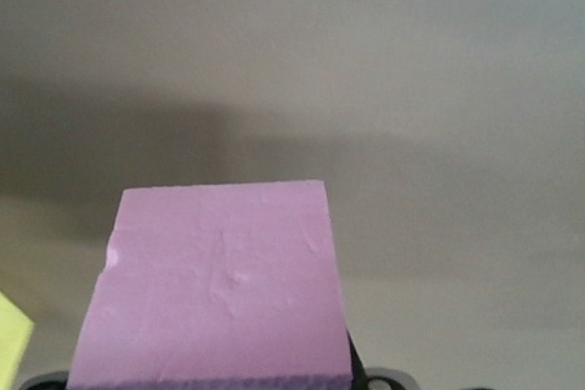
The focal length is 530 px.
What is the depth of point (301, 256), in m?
0.131
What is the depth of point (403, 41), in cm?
19.0
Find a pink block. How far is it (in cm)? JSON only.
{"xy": [211, 357], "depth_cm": 10.8}
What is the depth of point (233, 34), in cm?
18.8
